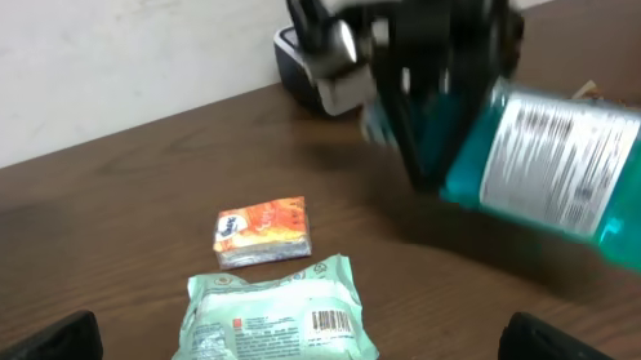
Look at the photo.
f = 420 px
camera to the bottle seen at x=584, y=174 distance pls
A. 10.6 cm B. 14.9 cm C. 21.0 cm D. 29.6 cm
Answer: C
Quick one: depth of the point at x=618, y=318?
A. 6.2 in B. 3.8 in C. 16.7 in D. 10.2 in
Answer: D
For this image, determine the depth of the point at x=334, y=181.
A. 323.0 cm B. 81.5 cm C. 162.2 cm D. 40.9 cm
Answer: D
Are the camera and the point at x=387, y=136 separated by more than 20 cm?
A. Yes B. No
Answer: A
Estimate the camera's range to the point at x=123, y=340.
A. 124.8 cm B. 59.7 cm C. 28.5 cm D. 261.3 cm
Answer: C
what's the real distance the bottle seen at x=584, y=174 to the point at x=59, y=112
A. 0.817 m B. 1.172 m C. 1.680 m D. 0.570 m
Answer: D
